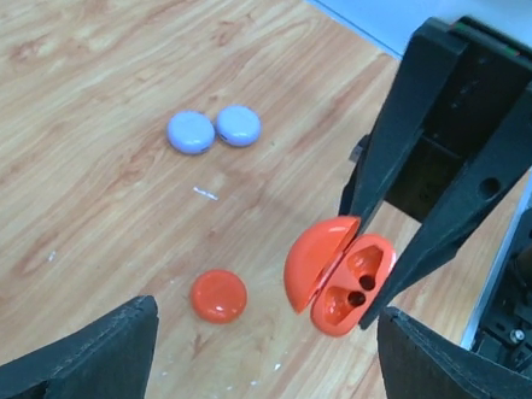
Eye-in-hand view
Is the orange charging case near (337, 271) less than 3 cm from the gripper's fingertips? (yes/no) no
